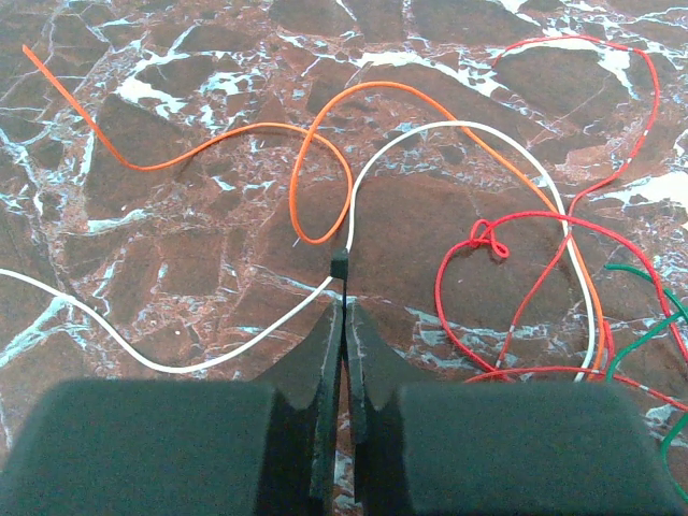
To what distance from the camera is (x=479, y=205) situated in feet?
0.646

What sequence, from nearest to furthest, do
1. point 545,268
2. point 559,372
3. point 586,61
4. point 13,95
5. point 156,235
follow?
point 559,372, point 545,268, point 156,235, point 586,61, point 13,95

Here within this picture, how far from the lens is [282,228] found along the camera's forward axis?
0.649 ft

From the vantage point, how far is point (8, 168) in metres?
0.230

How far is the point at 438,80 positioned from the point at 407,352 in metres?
0.162

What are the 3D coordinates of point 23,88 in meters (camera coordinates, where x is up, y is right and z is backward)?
(0.108, -0.204, -0.263)

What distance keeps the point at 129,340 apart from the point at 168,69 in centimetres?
17.8

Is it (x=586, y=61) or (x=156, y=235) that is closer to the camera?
(x=156, y=235)

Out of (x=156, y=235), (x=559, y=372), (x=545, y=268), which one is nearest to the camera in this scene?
(x=559, y=372)

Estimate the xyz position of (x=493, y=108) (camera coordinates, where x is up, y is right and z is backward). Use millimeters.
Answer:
(82, 81, -227)

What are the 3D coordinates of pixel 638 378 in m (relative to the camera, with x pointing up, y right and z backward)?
(-0.044, 0.108, -0.154)

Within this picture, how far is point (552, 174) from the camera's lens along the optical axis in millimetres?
203

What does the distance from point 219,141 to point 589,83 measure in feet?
0.680

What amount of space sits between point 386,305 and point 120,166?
0.162m

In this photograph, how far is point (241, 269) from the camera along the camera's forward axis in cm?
18.9

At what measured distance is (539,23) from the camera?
261 millimetres

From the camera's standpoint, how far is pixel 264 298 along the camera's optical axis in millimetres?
181

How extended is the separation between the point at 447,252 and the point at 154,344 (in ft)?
0.427

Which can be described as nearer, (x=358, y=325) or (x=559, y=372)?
(x=358, y=325)

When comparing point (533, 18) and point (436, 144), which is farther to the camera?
point (533, 18)

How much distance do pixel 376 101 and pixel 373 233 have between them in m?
0.088

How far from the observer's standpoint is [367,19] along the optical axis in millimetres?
274

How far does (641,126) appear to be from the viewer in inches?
8.44
